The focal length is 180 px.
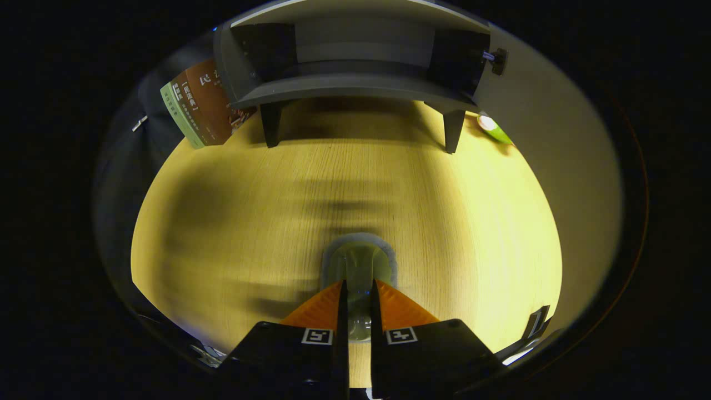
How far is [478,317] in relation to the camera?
0.486 ft

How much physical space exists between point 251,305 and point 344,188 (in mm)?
212

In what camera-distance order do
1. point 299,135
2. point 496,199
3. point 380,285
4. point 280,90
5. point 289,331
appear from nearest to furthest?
point 289,331, point 380,285, point 280,90, point 496,199, point 299,135

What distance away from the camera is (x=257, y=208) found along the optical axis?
0.221 m

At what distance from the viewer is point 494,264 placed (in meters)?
0.180

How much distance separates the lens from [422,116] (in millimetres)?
324

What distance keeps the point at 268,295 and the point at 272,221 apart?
0.349 ft

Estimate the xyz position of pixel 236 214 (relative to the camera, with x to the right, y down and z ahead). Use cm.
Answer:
(-17.5, 1.1, 21.6)

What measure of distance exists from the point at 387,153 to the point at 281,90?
0.186 metres

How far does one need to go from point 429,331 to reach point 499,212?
24.3 cm

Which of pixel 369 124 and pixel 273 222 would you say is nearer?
pixel 273 222

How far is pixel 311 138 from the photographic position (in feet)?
0.934

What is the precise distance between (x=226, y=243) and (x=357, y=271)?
189 millimetres

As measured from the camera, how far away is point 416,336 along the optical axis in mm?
60

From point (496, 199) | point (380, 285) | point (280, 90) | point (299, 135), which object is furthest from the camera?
point (299, 135)

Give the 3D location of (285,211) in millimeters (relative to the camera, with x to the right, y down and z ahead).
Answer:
(-95, 7, 219)

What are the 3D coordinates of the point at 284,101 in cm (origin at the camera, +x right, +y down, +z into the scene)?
(-11.5, -18.4, 21.6)

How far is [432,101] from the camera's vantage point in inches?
6.87

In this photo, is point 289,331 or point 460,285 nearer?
point 289,331

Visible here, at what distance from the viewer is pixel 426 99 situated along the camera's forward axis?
173 mm

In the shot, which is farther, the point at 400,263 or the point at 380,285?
the point at 400,263

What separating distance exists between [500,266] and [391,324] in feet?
0.648

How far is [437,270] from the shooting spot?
183 millimetres
